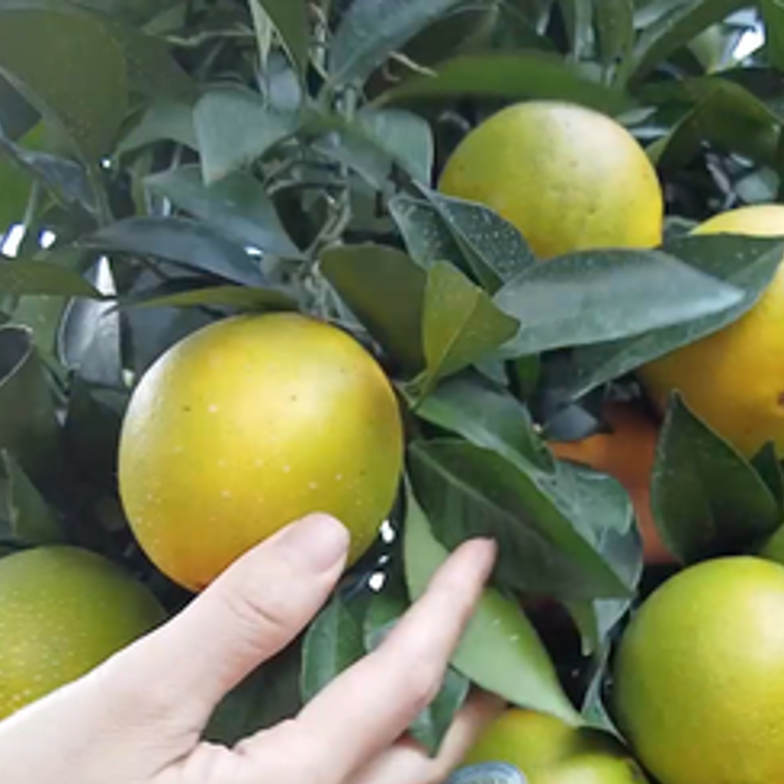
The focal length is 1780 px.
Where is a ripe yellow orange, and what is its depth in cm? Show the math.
Pixel: (255, 441)
Edge pixels: (120, 502), (390, 383)
Apparent span = sqrt((390 - 120)^2 + (502 - 383)^2) = 295 px
Real span ≈ 8.0 cm
Depth = focal length * real span / apparent span = 1780 * 8.0 / 295 = 48.3 cm
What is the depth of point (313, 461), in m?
0.478
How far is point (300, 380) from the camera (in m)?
0.476
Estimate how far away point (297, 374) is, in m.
0.477
